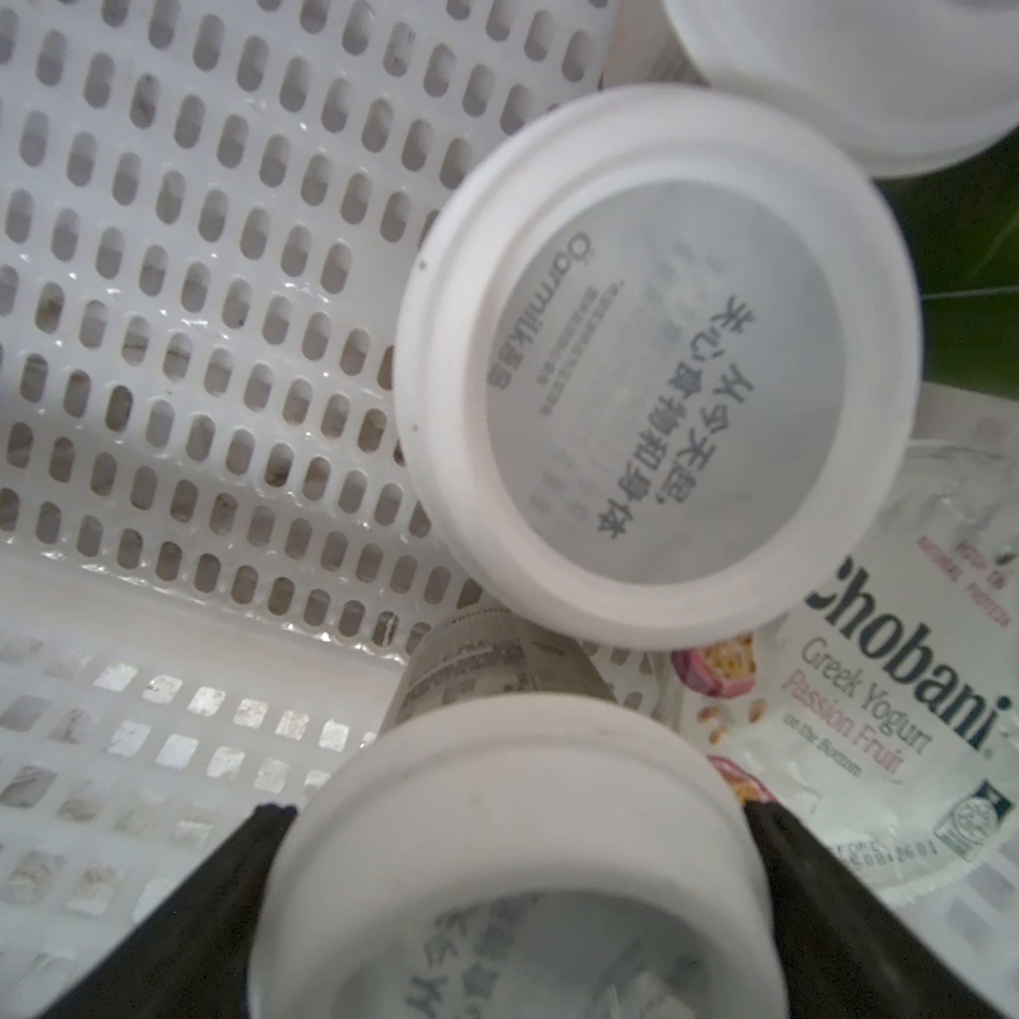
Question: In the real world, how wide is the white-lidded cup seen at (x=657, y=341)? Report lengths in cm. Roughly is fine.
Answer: 7 cm, roughly.

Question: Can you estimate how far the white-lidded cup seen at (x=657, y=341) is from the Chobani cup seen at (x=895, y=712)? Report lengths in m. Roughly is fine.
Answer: Looks like 0.09 m.

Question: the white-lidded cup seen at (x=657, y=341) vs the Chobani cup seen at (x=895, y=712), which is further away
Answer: The Chobani cup, I'd say.

